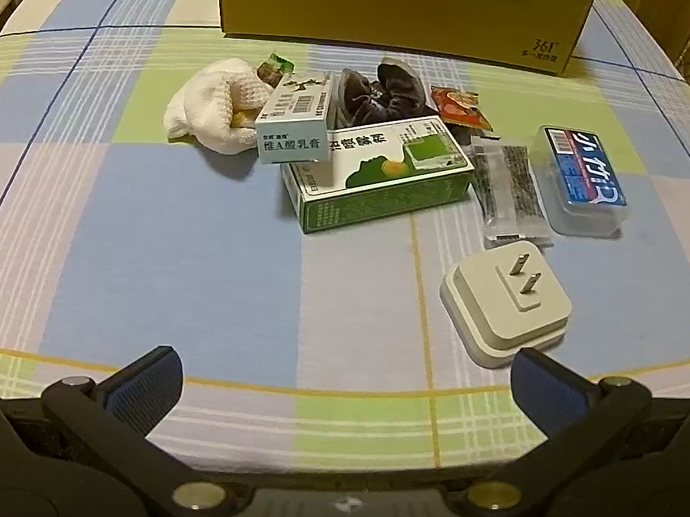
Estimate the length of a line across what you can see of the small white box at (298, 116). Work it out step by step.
True span ≈ 4.3 cm
Opposite edges: (259, 115), (334, 118)
Span in the image = √((334 − 259)² + (118 − 115)²) = 75 px
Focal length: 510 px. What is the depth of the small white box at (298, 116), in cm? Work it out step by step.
Depth = focal length × true span ÷ span in the image = 510 × 4.3 ÷ 75 = 29.2 cm
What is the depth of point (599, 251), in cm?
33.1
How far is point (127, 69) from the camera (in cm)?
40.3
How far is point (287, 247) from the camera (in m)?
0.306
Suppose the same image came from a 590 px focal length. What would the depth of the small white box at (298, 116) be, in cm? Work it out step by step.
Depth = focal length × true span ÷ span in the image = 590 × 4.3 ÷ 75 = 33.8 cm
